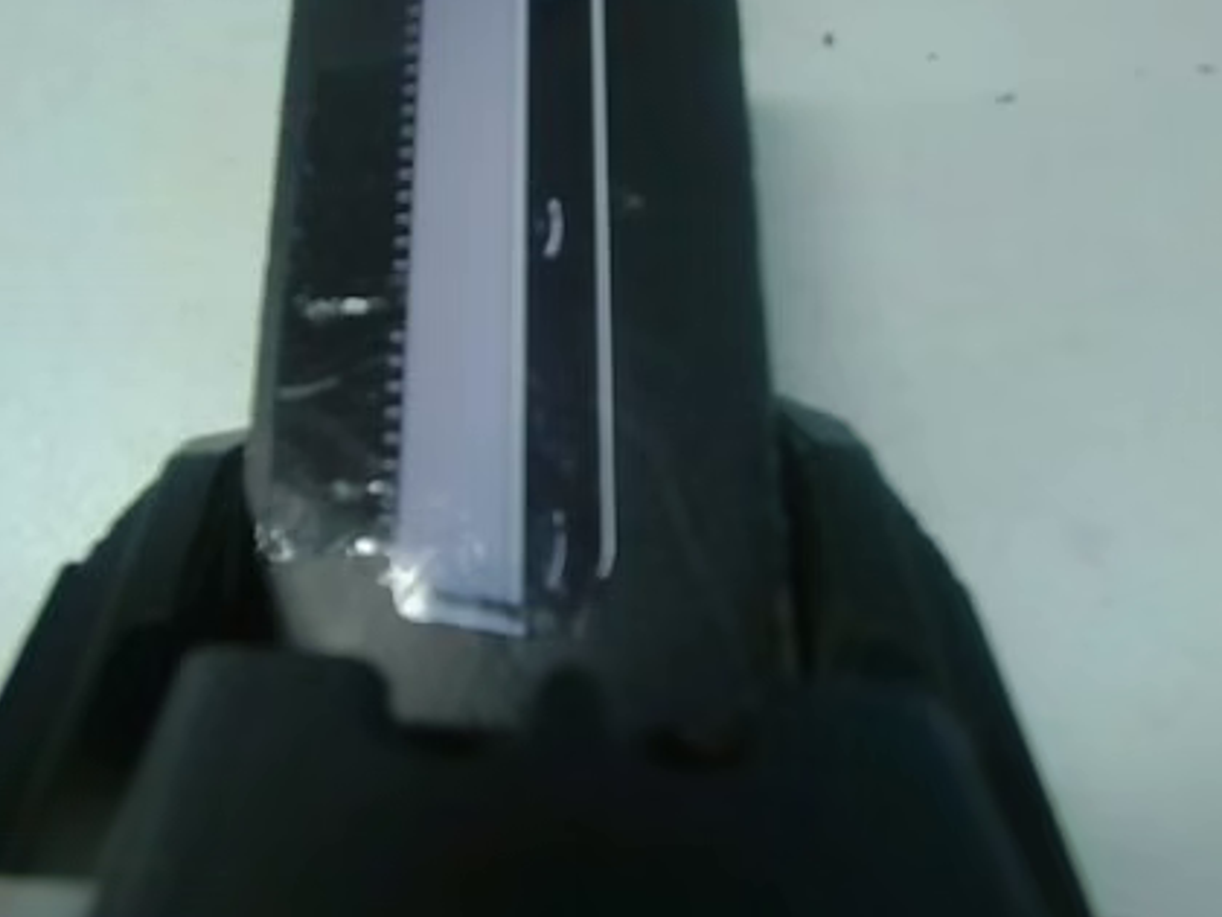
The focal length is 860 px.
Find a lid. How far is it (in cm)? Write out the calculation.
Pixel: (510, 248)
Edge pixels: (266, 310), (757, 283)
Span in the image = √((757 - 266)² + (310 - 283)²) = 492 px
Physical span ≈ 5.4 cm
Depth = focal length × physical span / span in the image = 860 × 5.4 / 492 = 9.4 cm
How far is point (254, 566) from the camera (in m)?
0.089
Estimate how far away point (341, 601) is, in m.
0.086
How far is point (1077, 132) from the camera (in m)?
0.151
